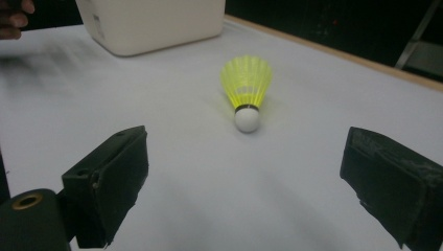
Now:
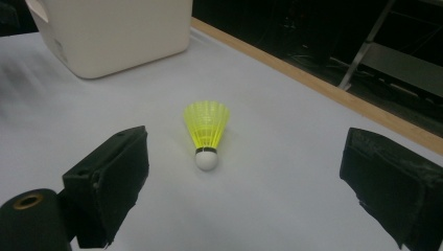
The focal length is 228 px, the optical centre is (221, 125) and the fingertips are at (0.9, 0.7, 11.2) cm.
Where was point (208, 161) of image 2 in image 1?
[250, 119]
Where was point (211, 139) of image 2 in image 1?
[253, 97]
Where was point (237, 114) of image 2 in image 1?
[278, 84]
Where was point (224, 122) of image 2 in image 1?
[266, 81]
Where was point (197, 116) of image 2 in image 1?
[237, 73]
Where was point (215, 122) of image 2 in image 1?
[257, 79]
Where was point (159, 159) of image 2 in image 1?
[194, 122]
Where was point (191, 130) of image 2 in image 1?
[229, 90]
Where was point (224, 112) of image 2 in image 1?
[266, 69]
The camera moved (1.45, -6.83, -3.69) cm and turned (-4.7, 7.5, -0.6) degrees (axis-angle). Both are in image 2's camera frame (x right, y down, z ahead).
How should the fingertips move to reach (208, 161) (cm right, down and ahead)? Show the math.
In image 1: (250, 119)
Lens distortion: small
Corrected for the turn = (250, 119) rotated by (4.7, -7.5, 0.6) degrees = (220, 100)
Disparity in y = 100 − 161 = -61 px
Pixels from centre = 100 − 125 = -25 px
Depth = (focal length × move down − pixels from centre × move ahead) ÷ disparity = (228 × (-6.83) − (-25) × (-3.69)) ÷ (-61) = (-1557.24 − 92.25) ÷ (-61) = -1649.49 ÷ (-61) = 27.0 cm
Right of the camera = (x − centre x) × depth ÷ focal length = (208 − 221) × 27.0 ÷ 228 = -1.5 cm
Down from the camera = (y − centre y) × depth ÷ focal length = (161 − 125) × 27.0 ÷ 228 = 4.3 cm
Offset = (right, down, depth) − fingertips = (-1.5, 4.3, 27.0) − (0.9, 0.7, 11.2) = (-2.4, 3.6, 15.8) cm
Between the fingers? no
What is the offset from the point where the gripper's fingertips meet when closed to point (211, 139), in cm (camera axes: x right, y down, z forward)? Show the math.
In image 1: (253, 97)
Lens distortion: small
Corrected for the turn = (253, 97) rotated by (4.7, -7.5, 0.6) degrees = (224, 78)
Disparity in y = 78 − 139 = -61 px
Pixels from centre = 78 − 125 = -47 px
Depth = (focal length × move down − pixels from centre × move ahead) ÷ disparity = (228 × (-6.83) − (-47) × (-3.69)) ÷ (-61) = (-1557.24 − 173.43) ÷ (-61) = -1730.67 ÷ (-61) = 28.4 cm
Right of the camera = (x − centre x) × depth ÷ focal length = (211 − 221) × 28.4 ÷ 228 = -1.2 cm
Down from the camera = (y − centre y) × depth ÷ focal length = (139 − 125) × 28.4 ÷ 228 = 1.7 cm
Offset = (right, down, depth) − fingertips = (-1.2, 1.7, 28.4) − (0.9, 0.7, 11.2) = (-2.1, 1.0, 17.2) cm
Between the fingers? no
